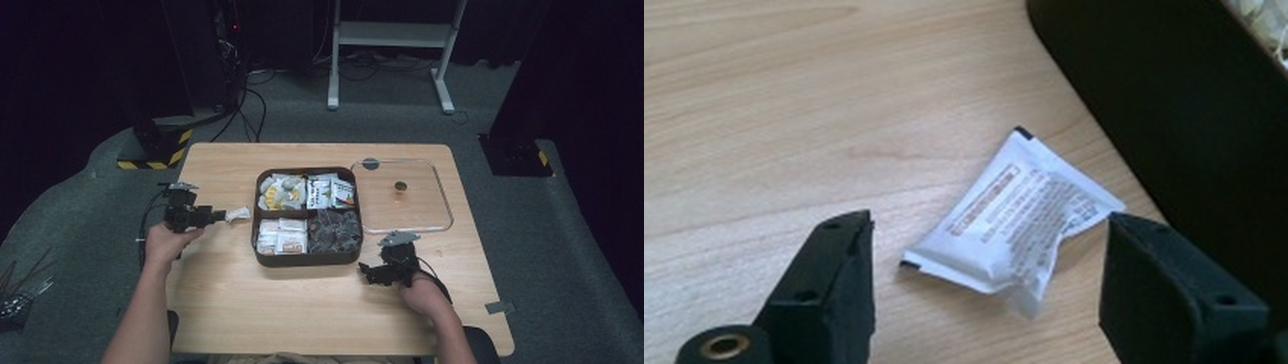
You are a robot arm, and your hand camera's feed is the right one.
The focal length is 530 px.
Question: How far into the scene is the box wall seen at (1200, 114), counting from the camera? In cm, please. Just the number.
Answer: 16.9

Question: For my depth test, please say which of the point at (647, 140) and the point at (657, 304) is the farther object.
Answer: point at (647, 140)

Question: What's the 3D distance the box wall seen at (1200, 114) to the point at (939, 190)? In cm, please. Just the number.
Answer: 8.4

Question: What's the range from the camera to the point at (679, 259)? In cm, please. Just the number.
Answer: 14.1

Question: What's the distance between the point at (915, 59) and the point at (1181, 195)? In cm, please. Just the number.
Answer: 10.5

